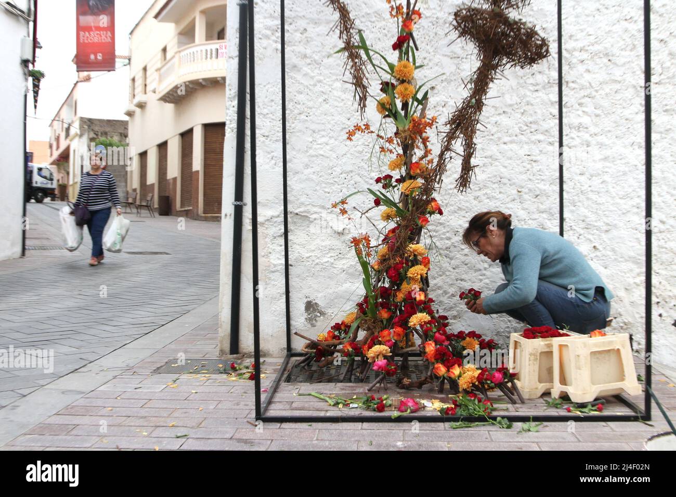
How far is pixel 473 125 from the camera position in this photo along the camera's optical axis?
3.43 m

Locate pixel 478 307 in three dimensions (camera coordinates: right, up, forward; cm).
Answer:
(84, -35, 350)

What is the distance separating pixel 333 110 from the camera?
4.25 metres

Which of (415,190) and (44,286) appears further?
(44,286)

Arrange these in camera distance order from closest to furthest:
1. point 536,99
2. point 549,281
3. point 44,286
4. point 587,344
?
1. point 587,344
2. point 549,281
3. point 536,99
4. point 44,286

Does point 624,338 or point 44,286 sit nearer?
point 624,338

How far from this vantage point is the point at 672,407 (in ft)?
10.1

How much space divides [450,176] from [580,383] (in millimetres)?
1754

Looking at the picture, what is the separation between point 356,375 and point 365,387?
267 millimetres

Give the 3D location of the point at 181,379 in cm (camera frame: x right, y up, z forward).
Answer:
(-99, -84, 372)

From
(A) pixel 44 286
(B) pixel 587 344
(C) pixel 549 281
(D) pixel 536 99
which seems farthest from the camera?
(A) pixel 44 286

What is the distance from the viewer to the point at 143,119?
2692 cm

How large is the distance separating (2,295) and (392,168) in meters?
4.88

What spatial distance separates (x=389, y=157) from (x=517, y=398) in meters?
1.91

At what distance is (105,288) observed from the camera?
6703mm

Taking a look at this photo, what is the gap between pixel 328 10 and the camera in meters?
4.22

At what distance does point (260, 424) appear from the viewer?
2.87m

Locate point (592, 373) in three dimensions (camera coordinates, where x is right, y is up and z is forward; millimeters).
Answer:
(1334, -657, 3070)

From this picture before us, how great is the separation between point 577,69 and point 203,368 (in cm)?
336

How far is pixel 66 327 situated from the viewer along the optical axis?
5059 millimetres

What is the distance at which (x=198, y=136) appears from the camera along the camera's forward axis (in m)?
20.4

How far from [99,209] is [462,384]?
6586 mm

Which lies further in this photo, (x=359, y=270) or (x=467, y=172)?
(x=359, y=270)
